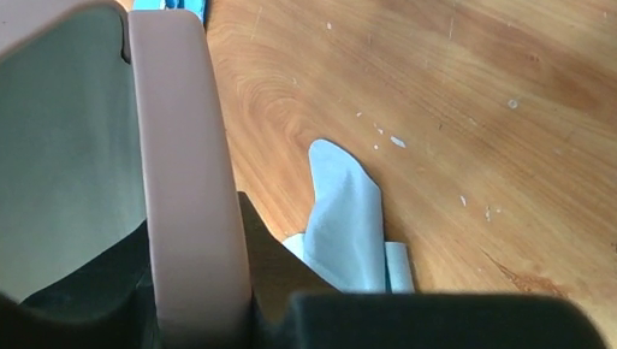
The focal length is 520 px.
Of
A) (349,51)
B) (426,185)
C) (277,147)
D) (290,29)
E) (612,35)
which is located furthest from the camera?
(277,147)

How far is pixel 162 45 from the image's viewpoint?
0.092 metres

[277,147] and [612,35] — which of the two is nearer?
[612,35]

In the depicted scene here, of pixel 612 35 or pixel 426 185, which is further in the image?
pixel 426 185

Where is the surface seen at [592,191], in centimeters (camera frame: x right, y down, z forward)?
(8.2, 0.5, 16.6)

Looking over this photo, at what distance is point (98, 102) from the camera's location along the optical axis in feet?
0.345

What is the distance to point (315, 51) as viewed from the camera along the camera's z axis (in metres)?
0.264

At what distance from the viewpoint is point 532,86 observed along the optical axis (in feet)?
0.577

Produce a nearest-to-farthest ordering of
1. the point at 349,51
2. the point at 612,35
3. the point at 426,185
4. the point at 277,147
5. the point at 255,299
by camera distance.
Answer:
the point at 255,299, the point at 612,35, the point at 426,185, the point at 349,51, the point at 277,147

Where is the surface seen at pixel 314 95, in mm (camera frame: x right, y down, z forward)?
(2, -41, 269)

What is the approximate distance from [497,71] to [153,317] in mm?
150

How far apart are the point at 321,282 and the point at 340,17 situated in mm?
186

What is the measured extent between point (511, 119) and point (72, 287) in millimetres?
153

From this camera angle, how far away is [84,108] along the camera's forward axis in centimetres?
10.4

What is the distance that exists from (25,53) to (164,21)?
26 millimetres

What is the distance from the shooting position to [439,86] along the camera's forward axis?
0.205 metres

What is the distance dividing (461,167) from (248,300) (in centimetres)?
14.4

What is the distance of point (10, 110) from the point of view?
0.088 m

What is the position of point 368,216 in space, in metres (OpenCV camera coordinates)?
(0.025, 0.018, 0.238)

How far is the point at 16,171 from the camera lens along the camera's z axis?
0.098m

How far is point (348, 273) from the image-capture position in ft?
0.818

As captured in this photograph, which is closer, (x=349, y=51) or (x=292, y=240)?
(x=349, y=51)
